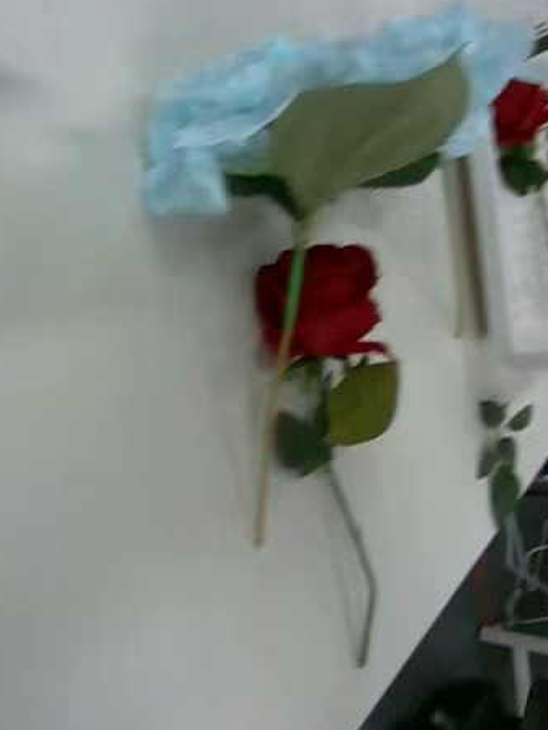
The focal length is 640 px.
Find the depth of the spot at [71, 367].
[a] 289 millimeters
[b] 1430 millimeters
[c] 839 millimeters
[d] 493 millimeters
[a]
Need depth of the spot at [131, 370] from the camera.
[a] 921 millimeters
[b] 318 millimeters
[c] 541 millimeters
[b]
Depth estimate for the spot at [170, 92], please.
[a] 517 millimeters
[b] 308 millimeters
[b]
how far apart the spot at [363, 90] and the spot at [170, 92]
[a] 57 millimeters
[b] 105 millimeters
[b]
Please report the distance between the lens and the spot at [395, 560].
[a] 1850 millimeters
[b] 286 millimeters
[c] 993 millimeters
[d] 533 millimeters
[d]
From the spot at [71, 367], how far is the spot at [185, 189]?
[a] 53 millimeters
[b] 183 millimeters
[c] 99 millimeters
[c]
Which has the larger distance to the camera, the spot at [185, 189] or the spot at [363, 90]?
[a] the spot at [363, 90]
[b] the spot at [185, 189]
[b]
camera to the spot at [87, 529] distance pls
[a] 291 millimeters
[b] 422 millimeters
[a]
